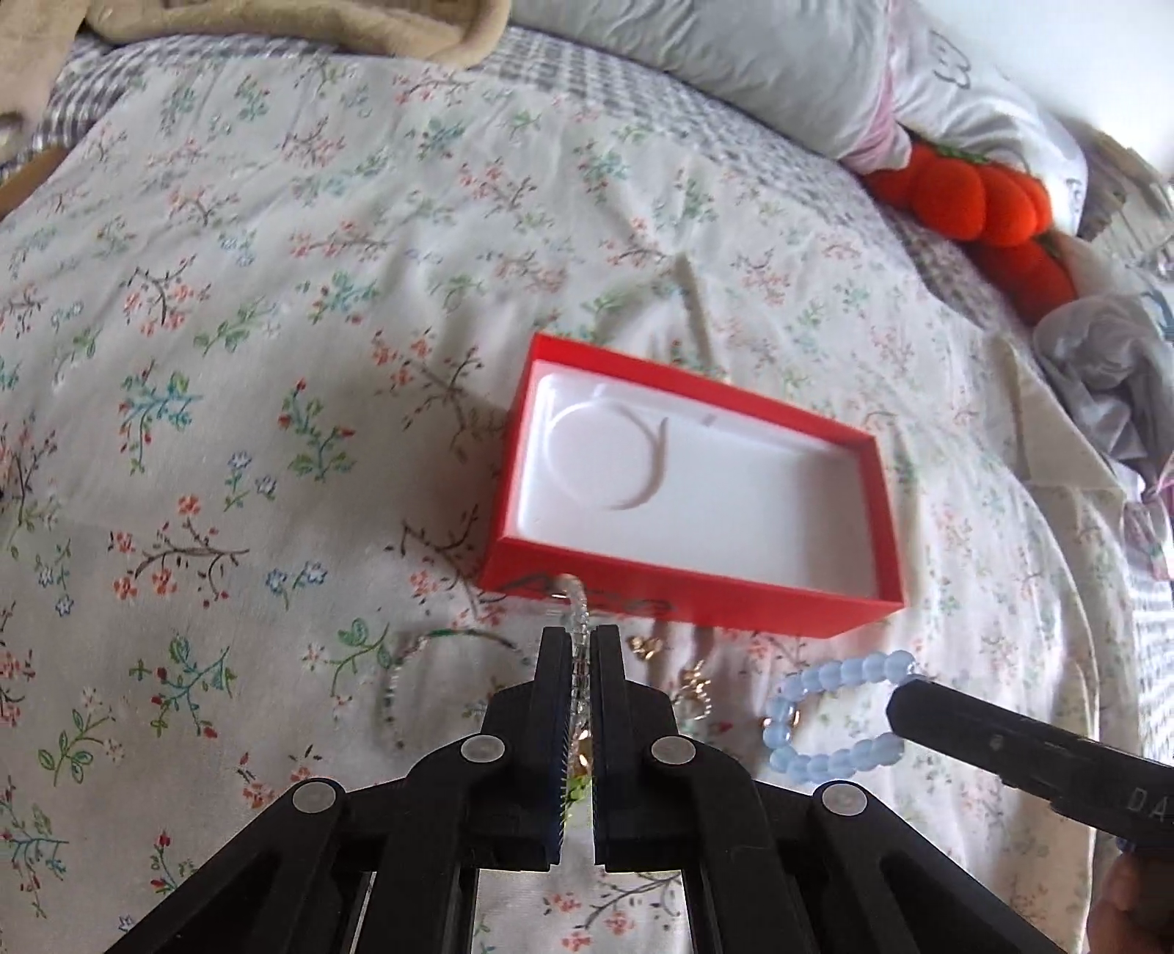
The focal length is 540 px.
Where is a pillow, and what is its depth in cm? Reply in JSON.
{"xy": [952, 97], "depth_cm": 53.6}
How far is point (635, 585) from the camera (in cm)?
19.6
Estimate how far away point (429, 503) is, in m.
0.218
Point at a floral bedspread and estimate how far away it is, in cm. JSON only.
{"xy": [275, 299], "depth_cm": 23.1}
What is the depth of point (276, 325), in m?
0.225
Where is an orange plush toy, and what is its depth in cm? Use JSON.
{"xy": [976, 200], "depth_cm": 56.8}
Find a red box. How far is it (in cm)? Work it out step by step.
Position in the image: (690, 498)
Edge pixels: (686, 621), (729, 386)
Apparent size = √((729 − 686)² + (621 − 386)²) = 239 px
Real size ≈ 10.6 cm
Distance from the camera = focal length × real size / apparent size = 540 × 10.6 / 239 = 23.9 cm
